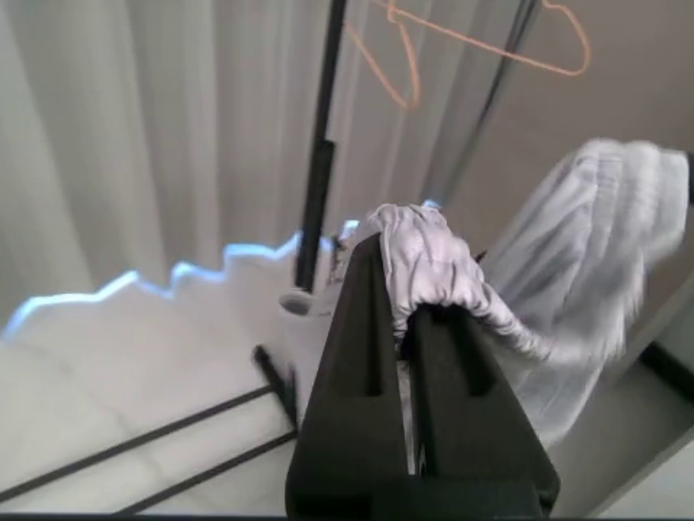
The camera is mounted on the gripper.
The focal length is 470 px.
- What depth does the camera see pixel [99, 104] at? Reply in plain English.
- 105 centimetres from the camera.
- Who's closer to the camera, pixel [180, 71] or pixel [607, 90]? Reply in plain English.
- The closer one is pixel [180, 71].
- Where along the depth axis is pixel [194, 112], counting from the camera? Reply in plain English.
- Roughly 116 centimetres.
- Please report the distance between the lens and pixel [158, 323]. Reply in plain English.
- Estimated at 132 centimetres.
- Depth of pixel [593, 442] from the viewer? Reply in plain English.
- Roughly 125 centimetres.
